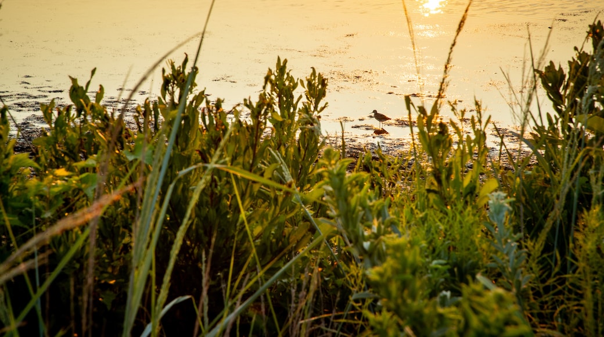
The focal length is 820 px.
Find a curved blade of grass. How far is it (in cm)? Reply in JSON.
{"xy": [54, 275], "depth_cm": 209.8}
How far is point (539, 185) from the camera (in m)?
2.833
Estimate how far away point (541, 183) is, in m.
2.833
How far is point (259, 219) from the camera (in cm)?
267.9
